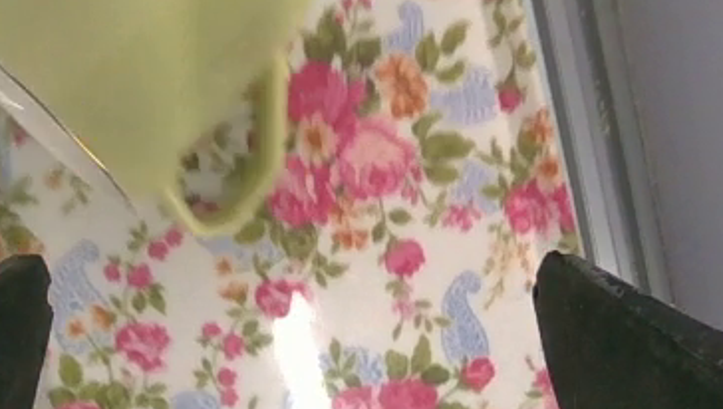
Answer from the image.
Of the surface at [670, 20] and the surface at [630, 296], which one is farther from the camera?
Comparing how far the surface at [630, 296] and the surface at [670, 20] are from the camera, the farther is the surface at [670, 20].
What is the depth value of the surface at [426, 193]? I need it in millimeters.
The surface at [426, 193] sits 334 mm from the camera.
Which is farther away in this picture, the surface at [187, 344] or the surface at [165, 130]?
Out of the surface at [187, 344] and the surface at [165, 130], the one further from the camera is the surface at [187, 344].
How far into the scene is the surface at [449, 149], counting from the camera? I need it in millimeters.
The surface at [449, 149] lies at roughly 337 mm from the camera.
How far is it from the surface at [165, 130] over to the surface at [630, 296]? I need it in millimeters.
The surface at [165, 130] and the surface at [630, 296] sit about 166 mm from each other.
Compute the depth of the surface at [326, 106] in camera coordinates. I need it in millimeters.
The camera is separated from the surface at [326, 106] by 325 mm.
